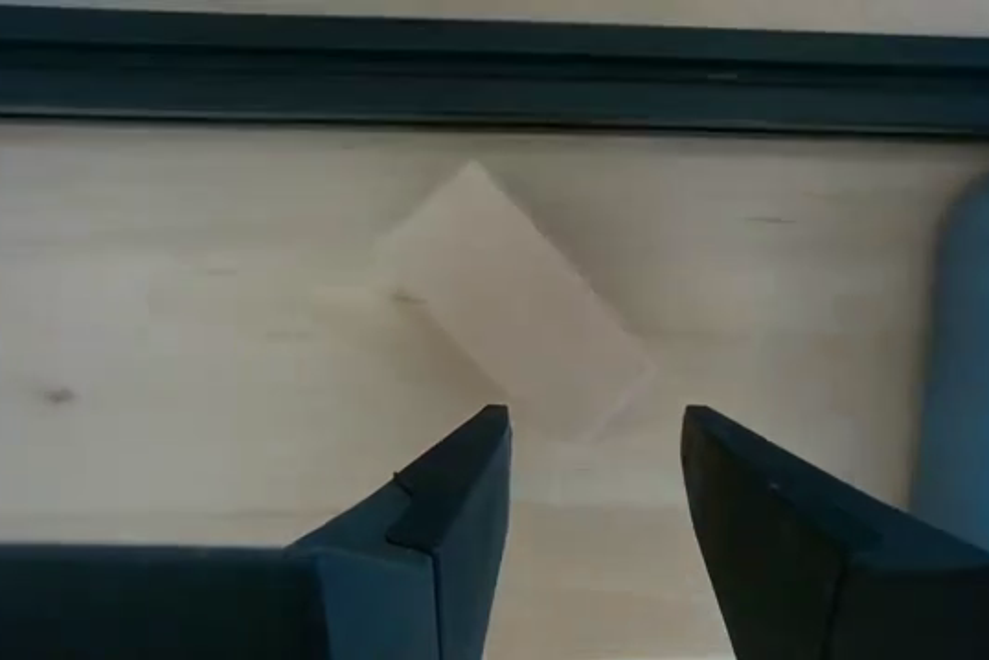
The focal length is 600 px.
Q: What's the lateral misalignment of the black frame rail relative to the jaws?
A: Left: 126 millimeters
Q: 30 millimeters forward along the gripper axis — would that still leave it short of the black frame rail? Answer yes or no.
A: Yes
